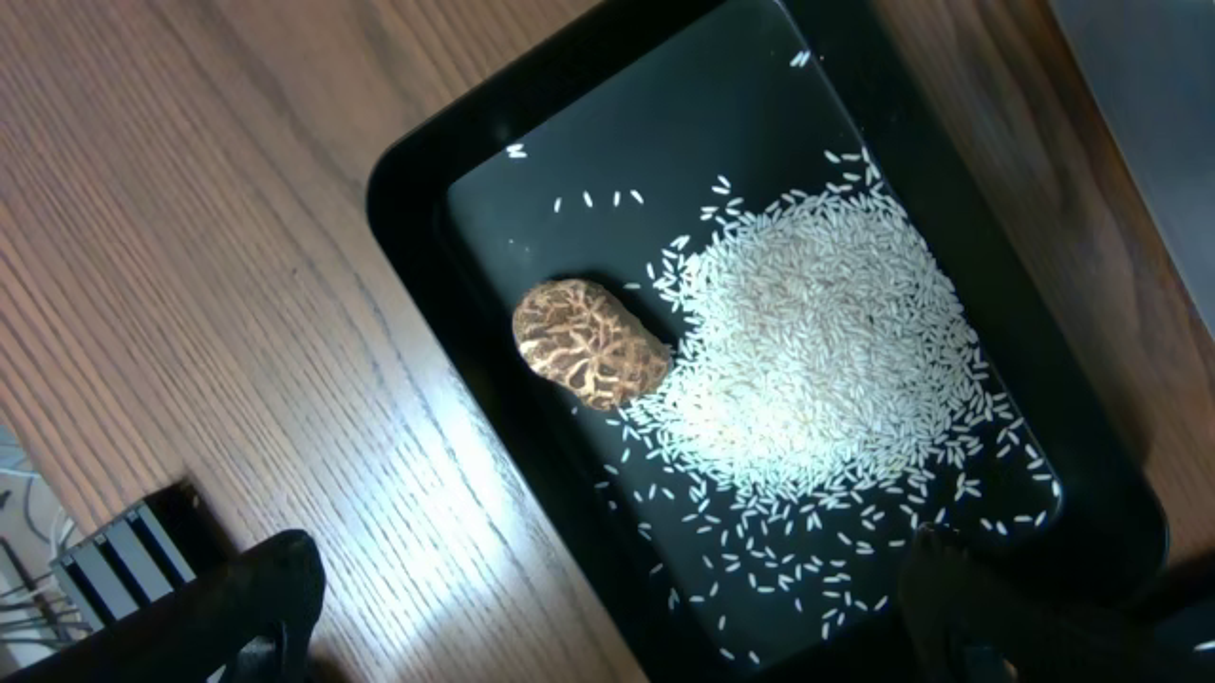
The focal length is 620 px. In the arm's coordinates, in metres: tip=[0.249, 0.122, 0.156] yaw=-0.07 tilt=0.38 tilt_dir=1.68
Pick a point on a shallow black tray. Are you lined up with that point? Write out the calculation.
Shallow black tray: pixel (462, 215)
Going straight down, the gripper lands at: (635, 397)
Offset right in the picture ~ -0.074 m
Offset up in the picture ~ 0.073 m
Picture right, in the arm's axes = (cos(yaw), sin(yaw)) = (cos(-0.07), sin(-0.07)) = (0.998, -0.070)
Picture up, in the arm's axes = (-sin(yaw), cos(yaw)) = (0.070, 0.998)
Move = offset right * picture right + offset up * picture up = -0.074 * (0.998, -0.070) + 0.073 * (0.070, 0.998) = (-0.069, 0.078) m
Goal = tip + move = (0.249, 0.122) + (-0.069, 0.078) = (0.180, 0.200) m
Distance to move = sqrt((-0.069)**2 + 0.078**2) = 0.104 m
Lined up (within 0.02 m)? 0.104 >= 0.02, so no
